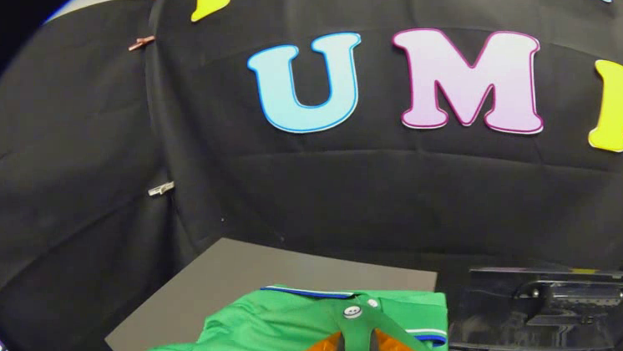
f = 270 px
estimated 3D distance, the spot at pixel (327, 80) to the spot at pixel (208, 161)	514 mm
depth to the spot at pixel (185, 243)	961 mm
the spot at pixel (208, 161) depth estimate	926 mm
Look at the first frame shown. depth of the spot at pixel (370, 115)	679 mm
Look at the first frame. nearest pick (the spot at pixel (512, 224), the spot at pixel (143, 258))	The spot at pixel (512, 224)
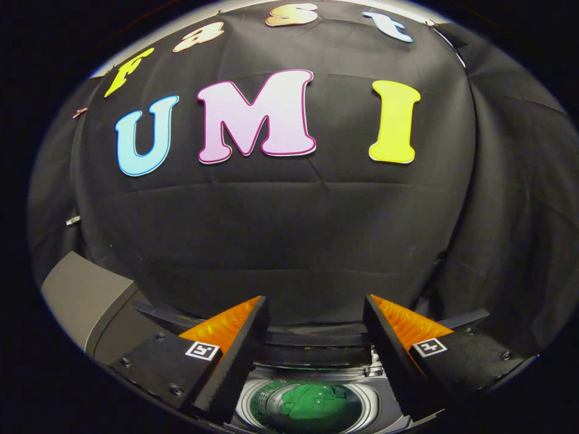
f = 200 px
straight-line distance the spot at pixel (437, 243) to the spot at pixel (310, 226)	539 mm
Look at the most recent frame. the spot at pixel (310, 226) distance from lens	621 mm
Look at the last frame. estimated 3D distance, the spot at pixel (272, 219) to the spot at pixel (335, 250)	245 mm
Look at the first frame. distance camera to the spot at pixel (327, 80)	681 mm
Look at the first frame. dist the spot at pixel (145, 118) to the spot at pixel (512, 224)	1257 mm
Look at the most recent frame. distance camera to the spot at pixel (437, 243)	636 mm
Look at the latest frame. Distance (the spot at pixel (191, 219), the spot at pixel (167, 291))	519 mm
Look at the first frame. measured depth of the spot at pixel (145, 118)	841 mm
